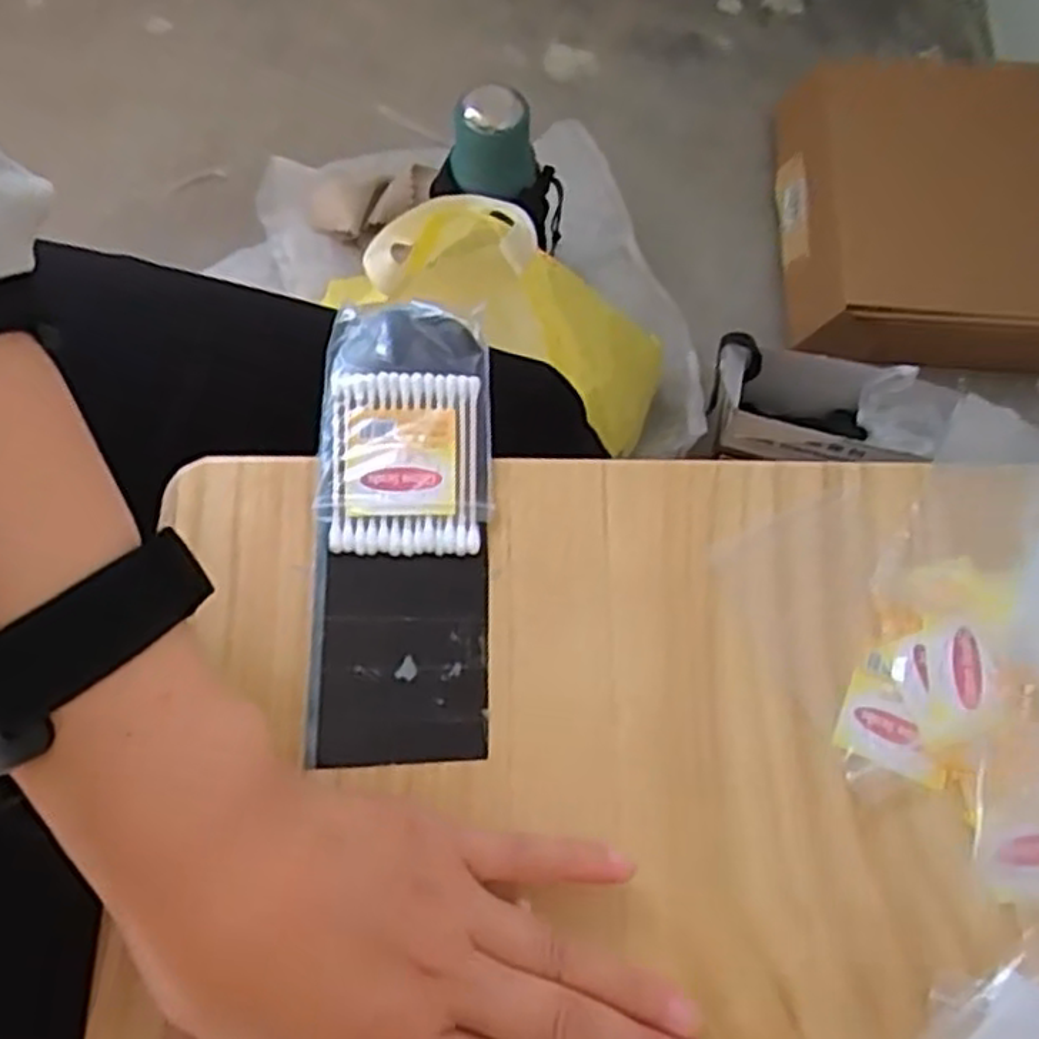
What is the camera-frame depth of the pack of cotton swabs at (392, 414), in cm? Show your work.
Edge pixels: (406, 303), (407, 557)
True size across the line of sight: about 9.7 cm
Apparent size = sqrt((407 - 406)^2 + (557 - 303)^2) = 254 px
Focal length: about 920 px
Depth = focal length * true size / apparent size = 920 * 9.7 / 254 = 35.1 cm
